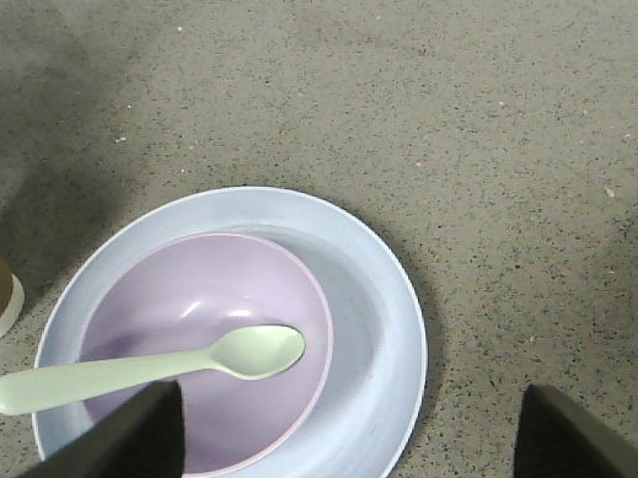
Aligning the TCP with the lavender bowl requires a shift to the left.
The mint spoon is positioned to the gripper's left.
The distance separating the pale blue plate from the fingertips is 25 centimeters.
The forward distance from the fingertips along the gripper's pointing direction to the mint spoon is 19 centimeters.
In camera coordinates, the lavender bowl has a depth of 37 centimeters.
